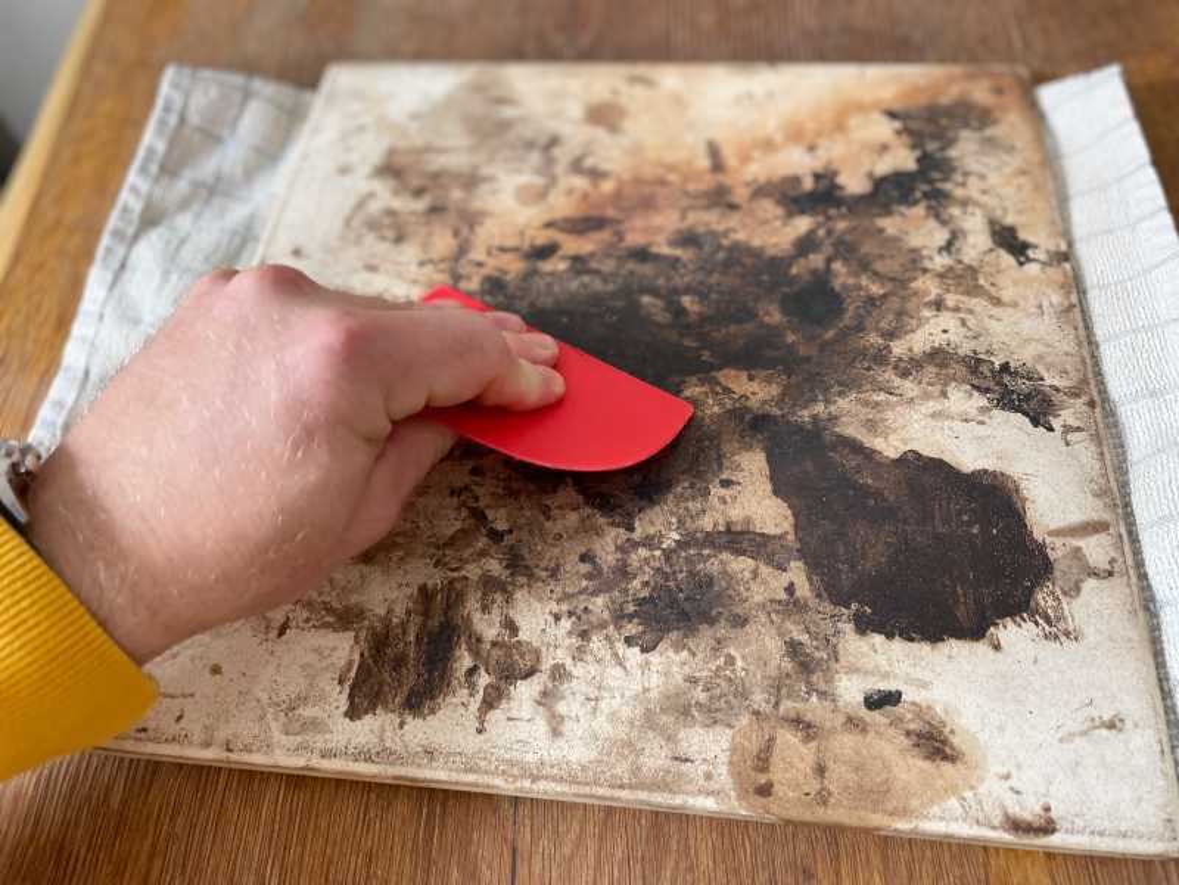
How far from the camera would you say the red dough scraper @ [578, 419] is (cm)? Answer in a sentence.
The distance from the camera to the red dough scraper @ [578, 419] is 54.2 cm.

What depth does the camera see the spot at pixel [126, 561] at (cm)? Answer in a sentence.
Seen from the camera, the spot at pixel [126, 561] lies at a depth of 48.1 cm.

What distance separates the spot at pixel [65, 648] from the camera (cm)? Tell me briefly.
The depth at the spot at pixel [65, 648] is 47.3 cm.

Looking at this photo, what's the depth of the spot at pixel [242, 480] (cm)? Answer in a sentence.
Relative to the camera, the spot at pixel [242, 480] sits at a depth of 47.8 cm.

